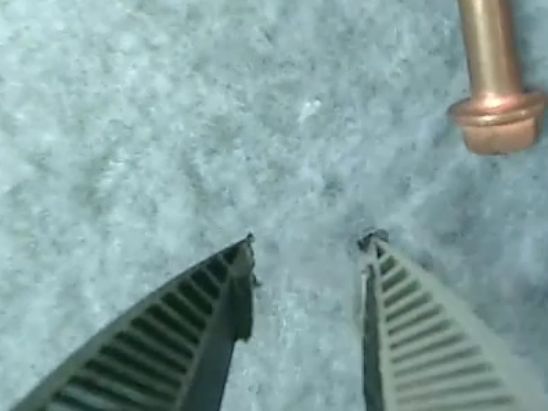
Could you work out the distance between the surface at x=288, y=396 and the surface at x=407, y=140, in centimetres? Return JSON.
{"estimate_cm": 8.0}
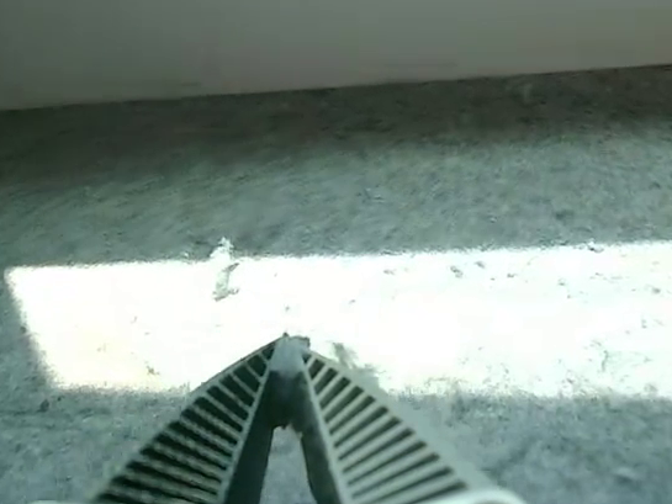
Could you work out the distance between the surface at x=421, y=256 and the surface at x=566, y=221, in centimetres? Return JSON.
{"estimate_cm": 8.4}
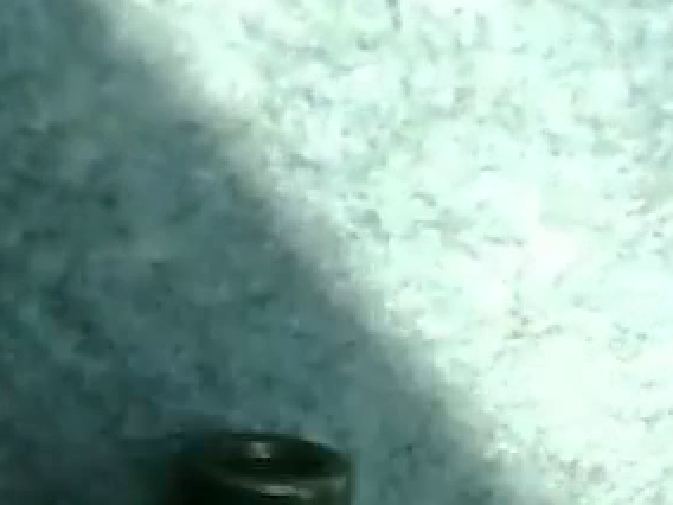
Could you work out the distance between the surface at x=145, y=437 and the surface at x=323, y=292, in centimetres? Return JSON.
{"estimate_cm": 2.7}
